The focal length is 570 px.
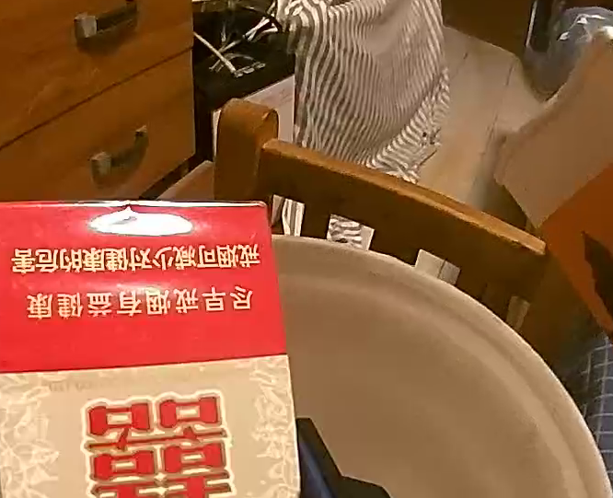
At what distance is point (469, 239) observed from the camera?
0.32 m

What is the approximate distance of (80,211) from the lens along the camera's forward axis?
0.313 feet

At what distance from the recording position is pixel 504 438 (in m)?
0.21

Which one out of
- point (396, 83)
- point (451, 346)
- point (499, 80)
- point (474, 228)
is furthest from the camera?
point (499, 80)

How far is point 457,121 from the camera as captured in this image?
1676mm

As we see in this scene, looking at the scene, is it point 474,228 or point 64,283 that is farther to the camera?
point 474,228

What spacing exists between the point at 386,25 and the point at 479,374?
44.31 inches

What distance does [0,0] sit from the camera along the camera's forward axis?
43.2 cm

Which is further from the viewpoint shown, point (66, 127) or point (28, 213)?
point (66, 127)

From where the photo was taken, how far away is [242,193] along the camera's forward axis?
364 millimetres

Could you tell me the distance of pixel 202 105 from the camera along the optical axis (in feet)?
2.73

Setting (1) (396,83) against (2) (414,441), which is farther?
(1) (396,83)

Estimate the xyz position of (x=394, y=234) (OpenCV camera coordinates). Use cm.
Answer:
(5.4, -0.9, 34.0)

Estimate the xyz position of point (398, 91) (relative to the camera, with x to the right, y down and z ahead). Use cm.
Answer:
(23.1, -37.1, 130.5)

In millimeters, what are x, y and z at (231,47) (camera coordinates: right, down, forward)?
(-112, -340, 904)

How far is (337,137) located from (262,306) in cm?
109.2

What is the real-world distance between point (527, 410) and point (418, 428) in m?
0.06

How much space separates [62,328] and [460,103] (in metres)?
1.86

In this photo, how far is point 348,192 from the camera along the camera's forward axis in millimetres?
341

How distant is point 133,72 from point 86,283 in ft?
2.09

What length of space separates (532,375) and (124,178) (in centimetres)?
62.2

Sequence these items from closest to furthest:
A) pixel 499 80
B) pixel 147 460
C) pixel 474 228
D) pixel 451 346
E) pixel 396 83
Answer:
pixel 147 460 → pixel 451 346 → pixel 474 228 → pixel 396 83 → pixel 499 80

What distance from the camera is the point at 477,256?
0.32 m
